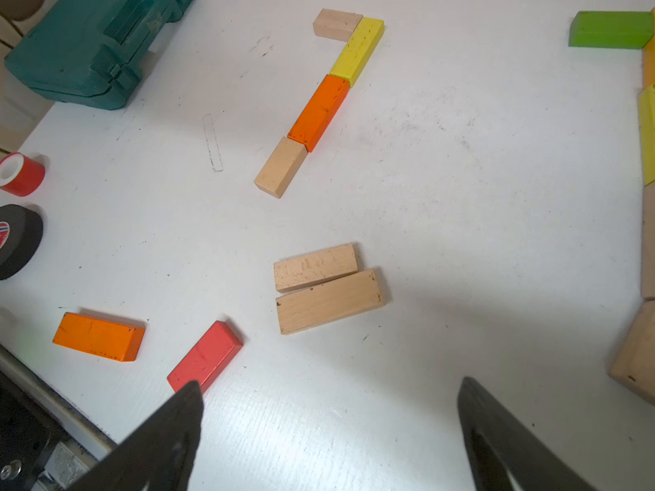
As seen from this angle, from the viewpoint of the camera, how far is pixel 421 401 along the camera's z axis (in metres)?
0.213

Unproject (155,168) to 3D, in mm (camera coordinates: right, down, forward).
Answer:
(-219, -91, 343)

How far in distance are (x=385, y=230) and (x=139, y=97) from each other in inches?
16.10

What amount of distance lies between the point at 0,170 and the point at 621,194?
2.341 feet

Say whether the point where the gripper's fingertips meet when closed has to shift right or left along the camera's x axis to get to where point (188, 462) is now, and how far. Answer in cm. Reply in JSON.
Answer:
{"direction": "left", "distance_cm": 4.3}

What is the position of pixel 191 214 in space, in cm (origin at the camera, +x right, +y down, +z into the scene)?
(-15.5, -3.3, 30.9)

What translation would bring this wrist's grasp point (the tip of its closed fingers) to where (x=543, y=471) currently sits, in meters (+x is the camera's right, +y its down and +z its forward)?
(0.049, -0.003, -0.034)

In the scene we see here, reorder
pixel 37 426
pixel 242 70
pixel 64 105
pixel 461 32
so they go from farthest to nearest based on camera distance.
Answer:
pixel 64 105, pixel 242 70, pixel 461 32, pixel 37 426

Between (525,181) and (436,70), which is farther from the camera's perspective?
(436,70)

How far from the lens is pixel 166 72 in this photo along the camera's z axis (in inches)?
16.04

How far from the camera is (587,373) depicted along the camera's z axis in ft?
0.662

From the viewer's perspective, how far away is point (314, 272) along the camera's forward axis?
0.247 m

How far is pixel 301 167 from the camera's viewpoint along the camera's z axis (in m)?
0.306

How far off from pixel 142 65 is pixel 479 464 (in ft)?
1.908

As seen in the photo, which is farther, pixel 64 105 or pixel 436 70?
pixel 64 105

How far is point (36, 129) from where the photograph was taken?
1.381 ft

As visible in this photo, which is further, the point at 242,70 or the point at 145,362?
the point at 242,70

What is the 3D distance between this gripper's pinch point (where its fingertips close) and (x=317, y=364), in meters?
0.145

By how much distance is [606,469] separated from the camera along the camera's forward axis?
0.603 feet

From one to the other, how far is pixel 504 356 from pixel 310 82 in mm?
342

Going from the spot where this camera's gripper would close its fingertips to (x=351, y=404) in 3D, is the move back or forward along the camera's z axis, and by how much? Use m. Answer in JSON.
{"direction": "forward", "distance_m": 0.124}

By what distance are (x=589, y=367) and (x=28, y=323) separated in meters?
0.528

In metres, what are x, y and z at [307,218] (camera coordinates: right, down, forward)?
(-0.020, -0.026, 0.282)

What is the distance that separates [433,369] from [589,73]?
319 mm

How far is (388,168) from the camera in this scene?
11.25 inches

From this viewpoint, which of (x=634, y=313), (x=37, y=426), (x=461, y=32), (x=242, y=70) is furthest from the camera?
(x=242, y=70)

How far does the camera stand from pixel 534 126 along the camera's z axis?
27.3 cm
